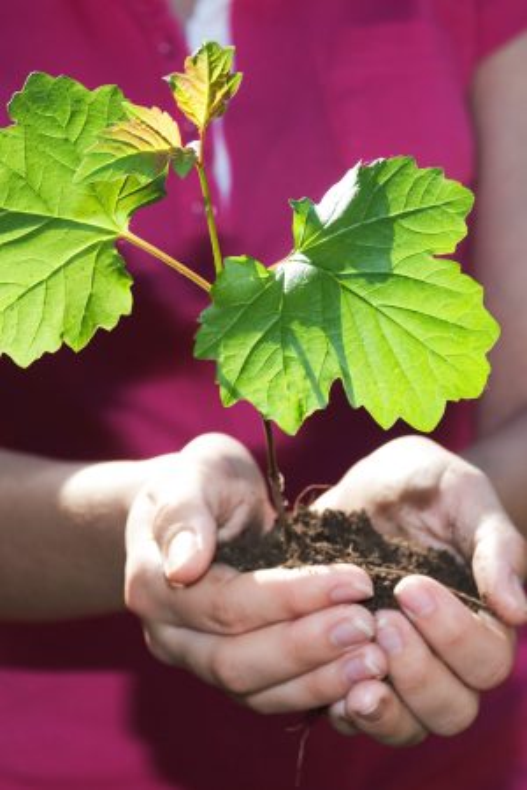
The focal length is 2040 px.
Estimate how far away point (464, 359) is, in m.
0.67
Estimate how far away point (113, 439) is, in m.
0.92
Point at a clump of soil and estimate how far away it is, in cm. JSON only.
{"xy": [350, 546], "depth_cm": 75.3}
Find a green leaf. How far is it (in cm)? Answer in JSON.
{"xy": [357, 304], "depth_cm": 67.7}
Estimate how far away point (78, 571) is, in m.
0.85
